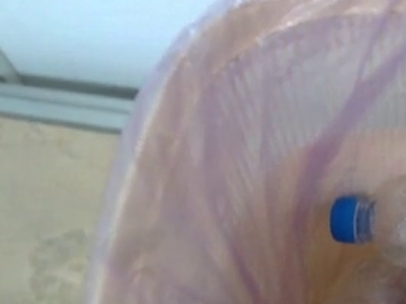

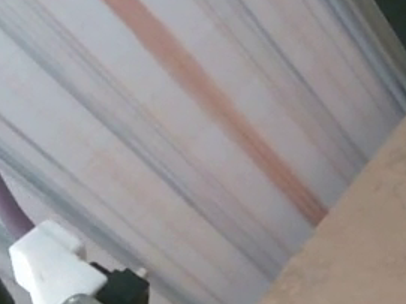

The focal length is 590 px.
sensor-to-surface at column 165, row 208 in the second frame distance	31.2 in
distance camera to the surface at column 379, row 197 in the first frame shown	14.3 in
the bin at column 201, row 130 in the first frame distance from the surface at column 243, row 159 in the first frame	1.9 in
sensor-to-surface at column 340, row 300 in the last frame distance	26.4 in
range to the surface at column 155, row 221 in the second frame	31.1 in
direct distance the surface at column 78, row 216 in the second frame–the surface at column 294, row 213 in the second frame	12.2 in
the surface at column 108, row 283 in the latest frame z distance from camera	6.6 in
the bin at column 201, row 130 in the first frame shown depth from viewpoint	10.4 in
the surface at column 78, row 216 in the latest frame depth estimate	29.5 in
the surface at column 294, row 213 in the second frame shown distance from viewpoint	34.3 in
